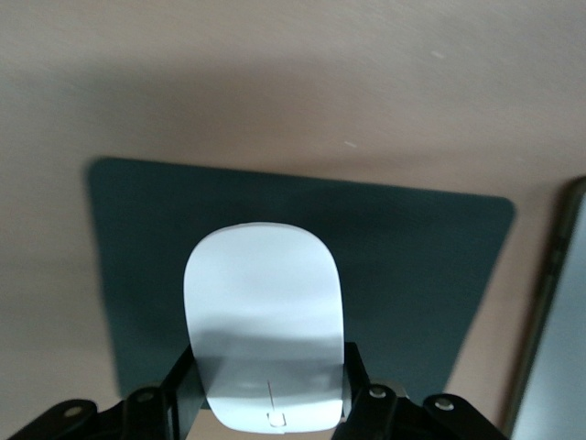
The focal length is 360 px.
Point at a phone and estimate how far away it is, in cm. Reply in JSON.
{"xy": [548, 396], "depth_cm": 22.3}
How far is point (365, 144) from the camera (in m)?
0.162
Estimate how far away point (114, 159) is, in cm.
16.2
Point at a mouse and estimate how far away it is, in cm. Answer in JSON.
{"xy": [263, 292], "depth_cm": 13.0}
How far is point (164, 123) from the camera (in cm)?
15.6
